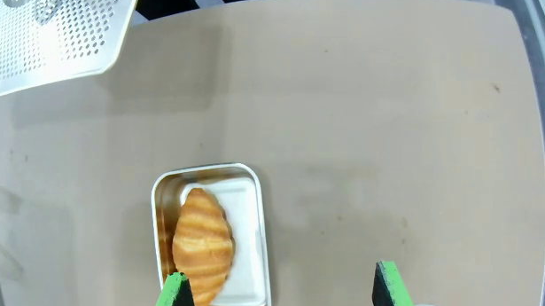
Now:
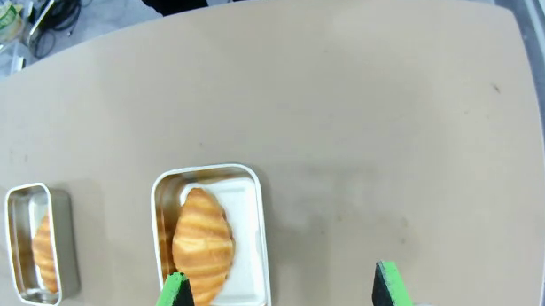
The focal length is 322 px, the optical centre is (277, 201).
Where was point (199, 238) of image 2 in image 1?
[199, 238]
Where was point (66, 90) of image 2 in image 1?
[66, 91]
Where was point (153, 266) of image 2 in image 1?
[153, 266]
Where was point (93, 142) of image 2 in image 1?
[93, 142]
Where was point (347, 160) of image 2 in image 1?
[347, 160]
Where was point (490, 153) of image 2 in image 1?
[490, 152]
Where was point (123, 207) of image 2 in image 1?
[123, 207]
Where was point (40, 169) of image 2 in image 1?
[40, 170]
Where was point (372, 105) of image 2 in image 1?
[372, 105]
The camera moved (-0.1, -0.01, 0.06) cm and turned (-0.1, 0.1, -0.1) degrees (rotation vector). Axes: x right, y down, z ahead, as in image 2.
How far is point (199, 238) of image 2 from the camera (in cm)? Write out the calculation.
Match in image 1: (199, 238)
Lens distortion: small
Corrected for the turn = (199, 238) rotated by (0.1, -0.1, 0.1) degrees = (198, 237)
Disparity in x = 198 - 199 = -1 px, too small to triangulate
Estimated depth ≈ 34.9 cm
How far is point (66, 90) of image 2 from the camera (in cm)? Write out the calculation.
Match in image 1: (66, 91)
Lens distortion: too large to triangulate
Estimated depth ≈ 43.0 cm
